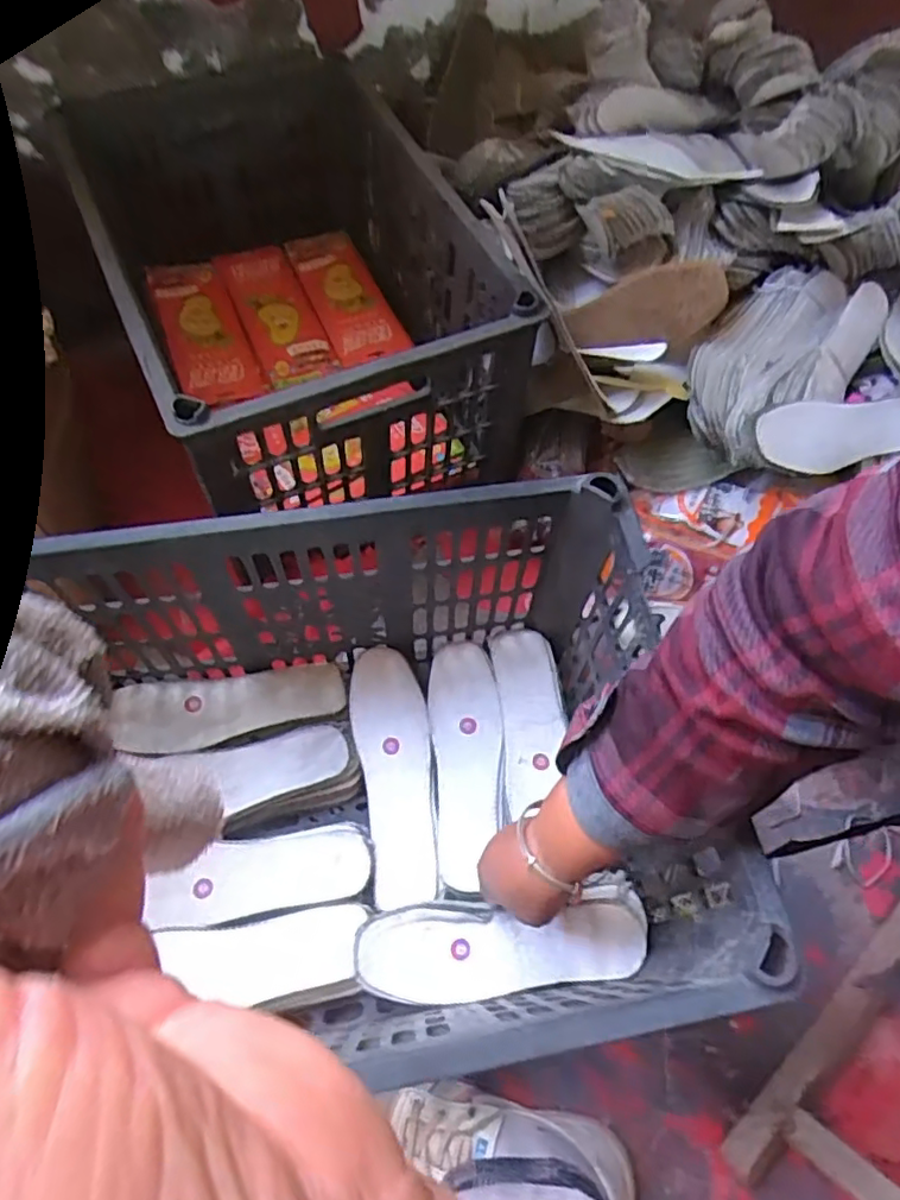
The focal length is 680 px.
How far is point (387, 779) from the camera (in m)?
0.617
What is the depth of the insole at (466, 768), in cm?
63.3
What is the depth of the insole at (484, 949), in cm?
52.6
